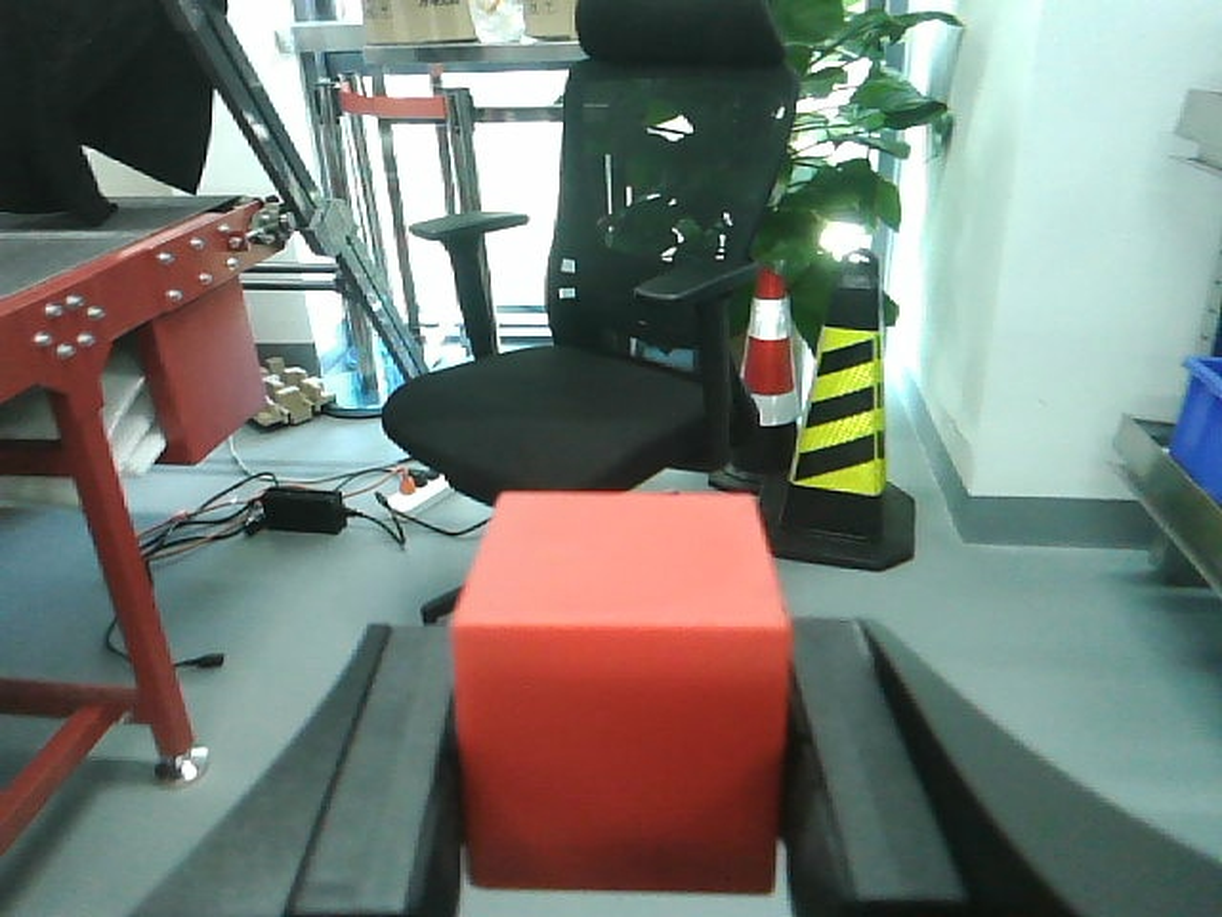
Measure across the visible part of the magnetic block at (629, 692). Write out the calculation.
Real size ≈ 3.0 cm
Endpoints: (457, 692), (787, 692)
Size in the image = 787 − 457 = 330 px
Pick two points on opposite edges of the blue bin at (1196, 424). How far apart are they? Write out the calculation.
Real size ≈ 19.0 cm
Endpoints: (1196, 358), (1196, 480)
Size in the image = 480 − 358 = 122 px
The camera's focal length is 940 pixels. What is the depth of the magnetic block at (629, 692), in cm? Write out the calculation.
Distance from the camera = focal length × real size ÷ size in the image = 940 × 3.0 ÷ 330 = 8.5 cm
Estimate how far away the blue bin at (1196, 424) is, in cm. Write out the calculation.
Distance from the camera = focal length × real size ÷ size in the image = 940 × 19.0 ÷ 122 = 146.4 cm
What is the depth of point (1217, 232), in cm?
157.5
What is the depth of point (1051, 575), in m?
1.809
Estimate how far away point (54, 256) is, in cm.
126.0
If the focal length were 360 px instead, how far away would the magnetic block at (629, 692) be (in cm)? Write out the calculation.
Distance from the camera = focal length × real size ÷ size in the image = 360 × 3.0 ÷ 330 = 3.3 cm
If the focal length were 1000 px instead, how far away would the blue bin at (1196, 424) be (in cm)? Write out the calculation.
Distance from the camera = focal length × real size ÷ size in the image = 1000 × 19.0 ÷ 122 = 155.7 cm
